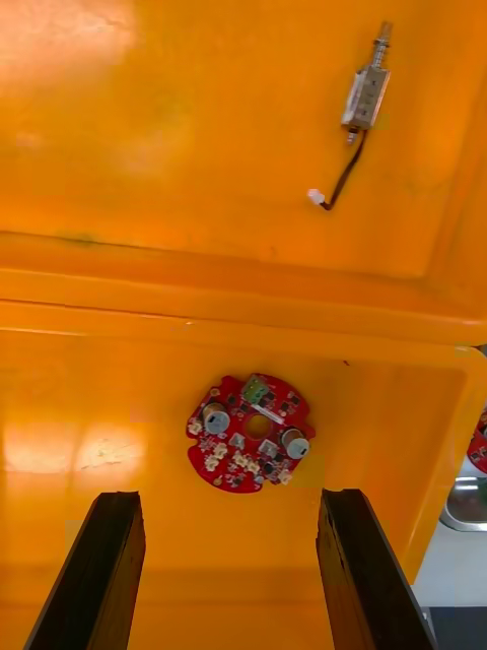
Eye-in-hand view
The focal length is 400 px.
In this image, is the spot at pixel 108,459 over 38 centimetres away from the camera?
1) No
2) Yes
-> 1
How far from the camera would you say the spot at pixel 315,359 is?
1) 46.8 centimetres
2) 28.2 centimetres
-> 2
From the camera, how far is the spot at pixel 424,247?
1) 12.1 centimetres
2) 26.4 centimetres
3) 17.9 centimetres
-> 2
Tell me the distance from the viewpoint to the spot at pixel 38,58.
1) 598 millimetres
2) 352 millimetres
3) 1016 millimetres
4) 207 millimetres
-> 4
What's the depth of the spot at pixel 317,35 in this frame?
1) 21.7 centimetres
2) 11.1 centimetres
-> 1
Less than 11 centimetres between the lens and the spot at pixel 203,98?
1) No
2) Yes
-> 1
